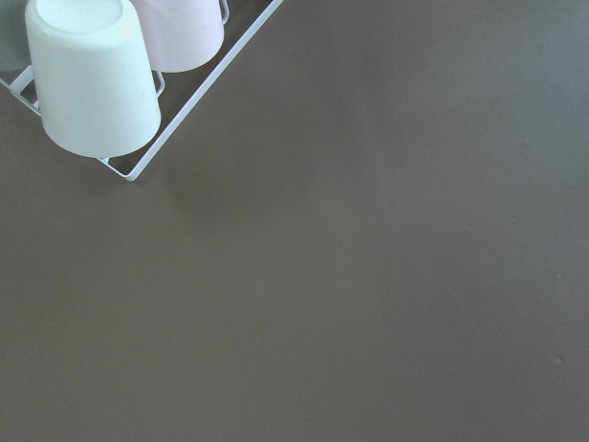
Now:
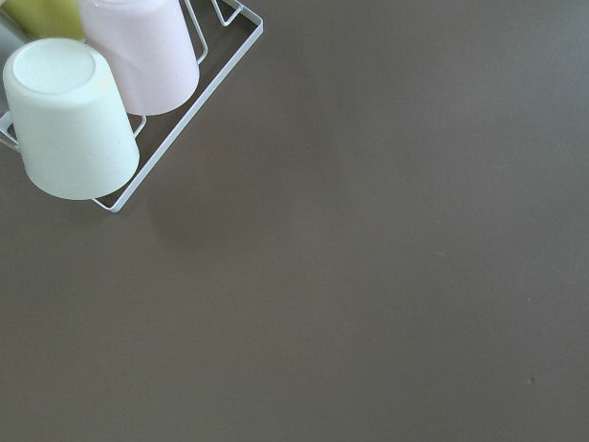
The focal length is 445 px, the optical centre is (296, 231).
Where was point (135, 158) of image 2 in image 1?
[157, 116]
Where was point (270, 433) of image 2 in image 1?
[290, 414]
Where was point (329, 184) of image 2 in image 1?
[355, 155]
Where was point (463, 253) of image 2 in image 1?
[494, 229]
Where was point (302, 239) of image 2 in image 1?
[326, 212]
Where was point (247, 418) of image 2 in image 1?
[266, 397]
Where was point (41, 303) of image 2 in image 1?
[52, 273]
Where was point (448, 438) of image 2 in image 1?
[477, 422]
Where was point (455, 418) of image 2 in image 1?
[484, 402]
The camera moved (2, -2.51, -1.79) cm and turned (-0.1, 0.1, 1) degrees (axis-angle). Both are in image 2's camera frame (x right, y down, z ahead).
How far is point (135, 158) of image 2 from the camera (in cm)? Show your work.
Same point in image 1: (157, 116)
Lens distortion: small
With the camera's turn undone = (157, 116) rotated by (0.1, -0.1, -1) degrees = (154, 118)
Shift in y = 118 - 158 = -40 px
Pixels from centre = 118 - 231 = -113 px
Depth = (focal length * move down - pixels from centre * move ahead) / shift = (445 * (-2.51) - (-113) * (-1.79)) / (-40) = (-1116.95 - 202.27) / (-40) = -1319.22 / (-40) = 33.0 cm
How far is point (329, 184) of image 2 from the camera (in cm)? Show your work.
Same point in image 1: (355, 155)
Lens distortion: small
With the camera's turn undone = (355, 155) rotated by (0.1, -0.1, -1) degrees = (353, 153)
Shift in y = 153 - 184 = -31 px
Pixels from centre = 153 - 231 = -78 px
Depth = (focal length * move down - pixels from centre * move ahead) / shift = (445 * (-2.51) - (-78) * (-1.79)) / (-31) = (-1116.95 - 139.62) / (-31) = -1256.57 / (-31) = 40.5 cm
